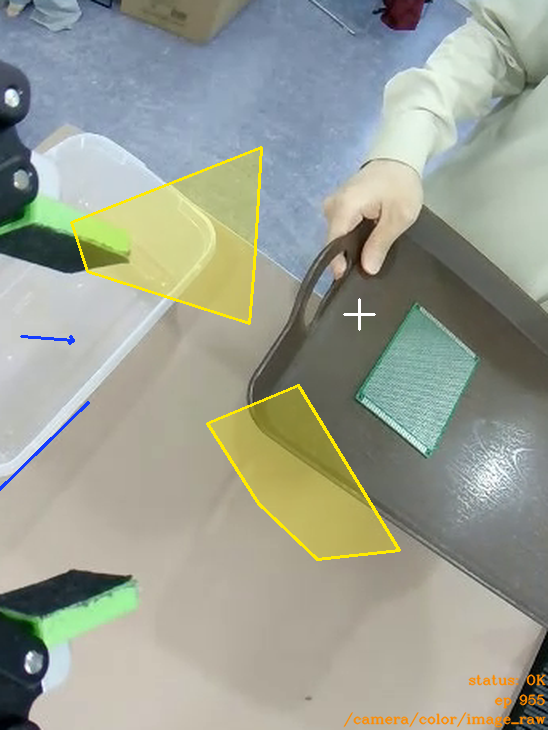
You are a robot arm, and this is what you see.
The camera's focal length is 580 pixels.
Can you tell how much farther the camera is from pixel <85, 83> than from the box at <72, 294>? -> 1046 mm
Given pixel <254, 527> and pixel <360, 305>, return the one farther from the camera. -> Pixel <254, 527>
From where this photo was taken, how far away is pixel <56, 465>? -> 546 mm
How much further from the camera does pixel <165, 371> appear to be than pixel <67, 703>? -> 134 mm
